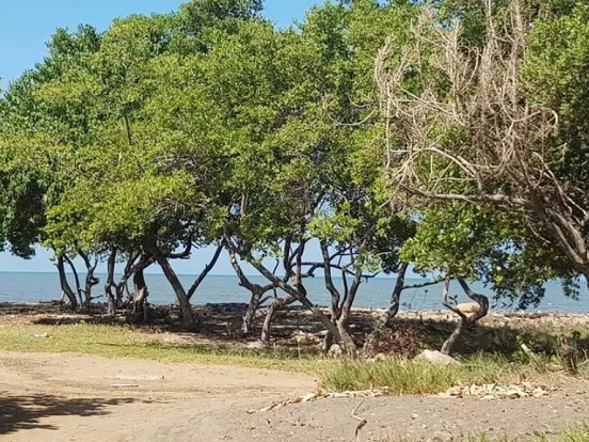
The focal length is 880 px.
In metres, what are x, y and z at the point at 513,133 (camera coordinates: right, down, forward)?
(3.35, -1.33, 13.26)

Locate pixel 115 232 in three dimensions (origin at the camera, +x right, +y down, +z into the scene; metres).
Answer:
(-4.95, 0.31, 24.55)

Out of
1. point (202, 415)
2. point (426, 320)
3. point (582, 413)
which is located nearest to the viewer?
point (582, 413)

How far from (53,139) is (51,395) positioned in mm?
13338

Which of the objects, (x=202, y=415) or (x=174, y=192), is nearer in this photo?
(x=202, y=415)

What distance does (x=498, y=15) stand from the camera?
53.6 ft

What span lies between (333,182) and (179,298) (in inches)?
468

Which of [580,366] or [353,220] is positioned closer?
[580,366]

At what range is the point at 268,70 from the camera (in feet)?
73.5

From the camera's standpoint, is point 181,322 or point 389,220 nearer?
point 389,220

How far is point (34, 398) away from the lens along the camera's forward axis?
551 inches

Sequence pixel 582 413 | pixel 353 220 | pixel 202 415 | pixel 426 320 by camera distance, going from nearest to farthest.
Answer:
1. pixel 582 413
2. pixel 202 415
3. pixel 353 220
4. pixel 426 320

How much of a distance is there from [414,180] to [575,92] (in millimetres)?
3144

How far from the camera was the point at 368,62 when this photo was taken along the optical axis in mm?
20116

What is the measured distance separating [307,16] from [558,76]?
1080 centimetres

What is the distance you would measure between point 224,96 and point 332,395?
41.0 feet

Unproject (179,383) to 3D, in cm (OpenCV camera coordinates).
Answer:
(-213, 303, 1645)

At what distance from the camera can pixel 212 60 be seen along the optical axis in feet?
75.2

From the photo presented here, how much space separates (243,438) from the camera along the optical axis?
10.0 m

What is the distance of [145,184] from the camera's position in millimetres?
20720

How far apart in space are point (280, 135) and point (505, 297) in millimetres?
6375

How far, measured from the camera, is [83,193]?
23.6m

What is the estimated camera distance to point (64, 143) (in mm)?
27669
